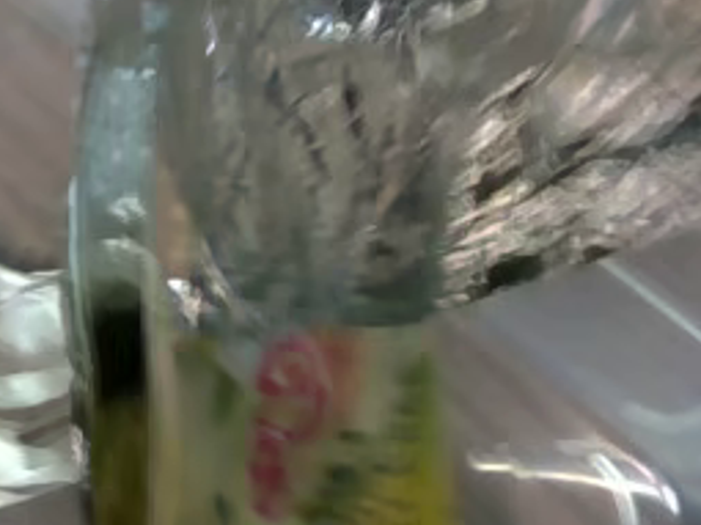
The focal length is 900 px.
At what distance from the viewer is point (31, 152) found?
0.618ft

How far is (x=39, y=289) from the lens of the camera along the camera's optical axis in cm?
17.1

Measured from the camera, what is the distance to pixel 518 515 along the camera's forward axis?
22.1 cm

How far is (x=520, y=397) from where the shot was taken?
0.223 metres

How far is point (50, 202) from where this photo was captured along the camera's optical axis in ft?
0.620

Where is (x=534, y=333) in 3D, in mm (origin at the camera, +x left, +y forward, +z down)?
(-42, 222, 17)

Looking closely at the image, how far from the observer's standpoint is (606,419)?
0.747 ft

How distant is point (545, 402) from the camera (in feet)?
0.737

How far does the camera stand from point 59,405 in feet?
0.516

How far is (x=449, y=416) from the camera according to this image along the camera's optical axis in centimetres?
21.6
